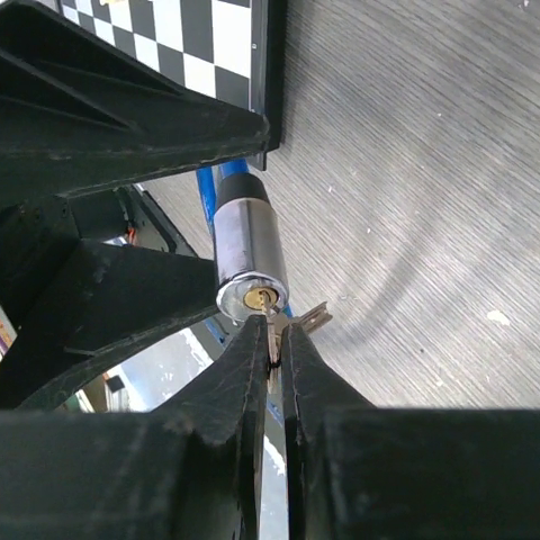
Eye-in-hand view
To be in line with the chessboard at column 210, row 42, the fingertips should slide 4.2 centimeters to the left.
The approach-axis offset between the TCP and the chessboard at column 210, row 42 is 20.8 centimeters.
